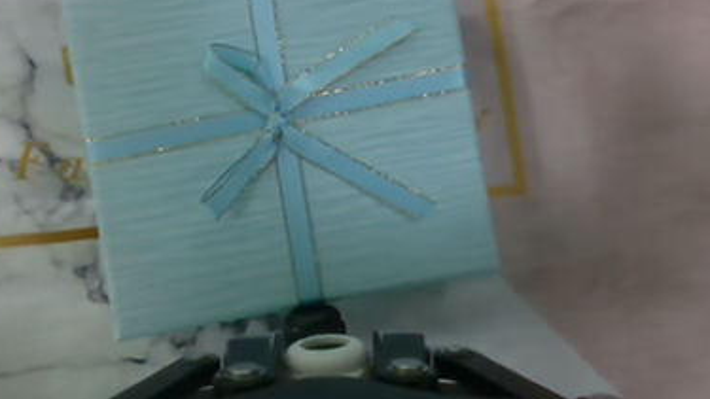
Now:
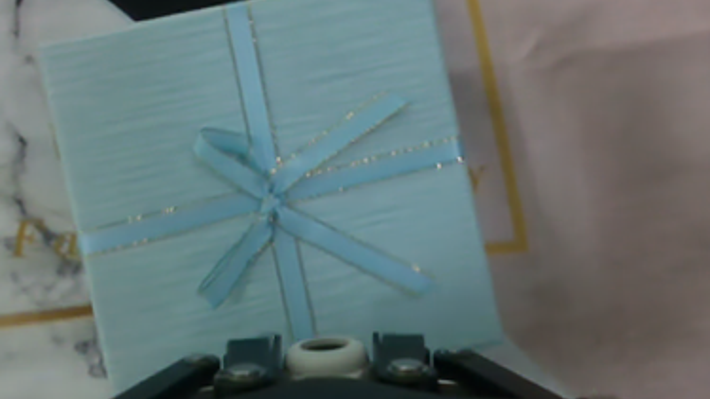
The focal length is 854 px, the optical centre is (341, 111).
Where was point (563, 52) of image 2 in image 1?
[567, 1]
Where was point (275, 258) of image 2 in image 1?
[278, 175]
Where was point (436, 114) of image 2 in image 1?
[442, 42]
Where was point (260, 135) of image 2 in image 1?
[268, 54]
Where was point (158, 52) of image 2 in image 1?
out of view
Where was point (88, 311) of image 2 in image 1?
[90, 231]
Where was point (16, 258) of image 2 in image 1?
[19, 180]
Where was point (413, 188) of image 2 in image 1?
[417, 113]
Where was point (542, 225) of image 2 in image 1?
[542, 171]
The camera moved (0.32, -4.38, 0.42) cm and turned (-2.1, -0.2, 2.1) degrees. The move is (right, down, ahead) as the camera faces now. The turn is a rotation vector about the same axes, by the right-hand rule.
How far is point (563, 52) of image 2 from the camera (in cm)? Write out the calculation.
Match in image 1: (567, 1)
Lens distortion: small
With the camera's turn undone = (567, 1) rotated by (2.1, 0.2, -2.1) degrees = (567, -39)
Shift in y = -39 - 52 = -91 px
Pixels from centre = -39 - 111 = -150 px
Depth = (focal length · move down - pixels from centre · move ahead) / shift = (854 · (-4.38) - (-150) · 0.42) / (-91) = (-3740.52 - (-63)) / (-91) = -3677.52 / (-91) = 40.4 cm
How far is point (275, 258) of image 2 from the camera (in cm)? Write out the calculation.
Match in image 1: (278, 175)
Lens distortion: small
With the camera's turn undone = (278, 175) rotated by (2.1, 0.2, -2.1) degrees = (283, 146)
Shift in y = 146 - 258 = -112 px
Pixels from centre = 146 - 111 = 35 px
Depth = (focal length · move down - pixels from centre · move ahead) / shift = (854 · (-4.38) - 35 · 0.42) / (-112) = (-3740.52 - 14.7) / (-112) = -3755.22 / (-112) = 33.5 cm
